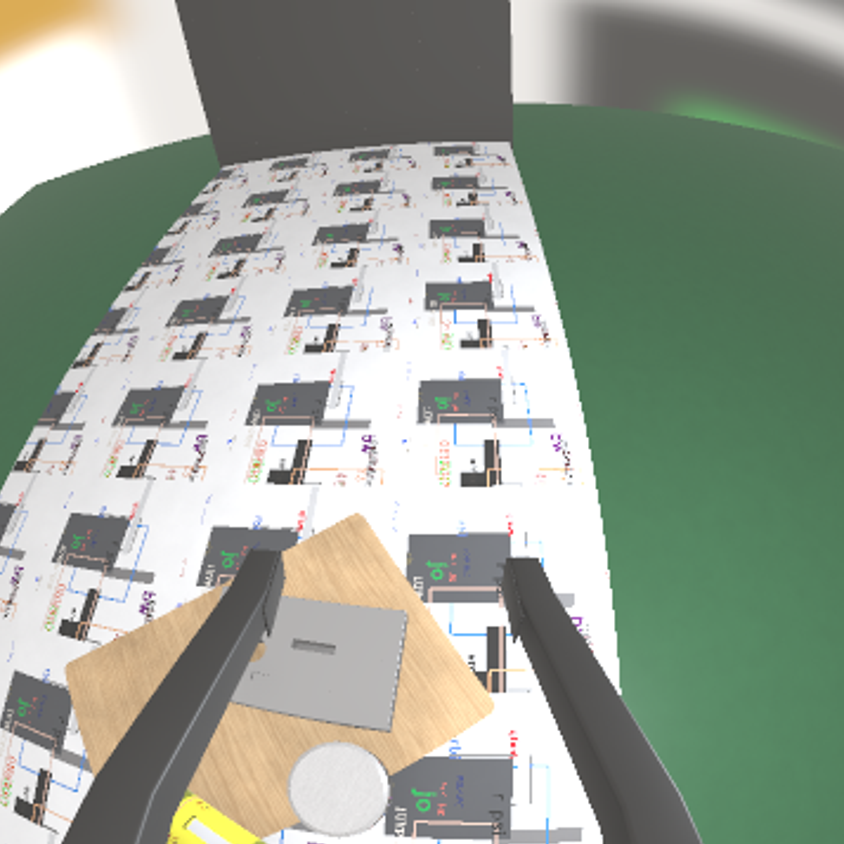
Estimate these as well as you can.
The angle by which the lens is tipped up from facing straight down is 41 deg.
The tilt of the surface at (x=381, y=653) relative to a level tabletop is 0 deg.
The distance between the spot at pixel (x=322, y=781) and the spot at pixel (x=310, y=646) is 13 centimetres.
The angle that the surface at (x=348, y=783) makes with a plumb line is 90 deg.
